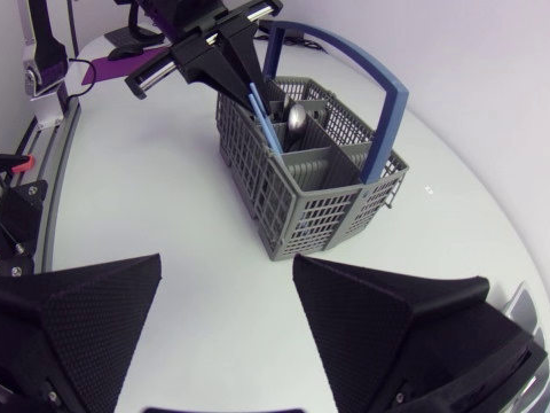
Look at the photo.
Give me the range from the camera to pixel (199,12). Use mm. No need to be exact.
Answer: 168 millimeters
What distance is the metal spoon at (297,115) from the camera at in mm? No need to be exact.
Answer: 278 millimeters
Which is nearer in depth, pixel (142,135) or the basket at (315,212)?
Answer: The basket at (315,212)
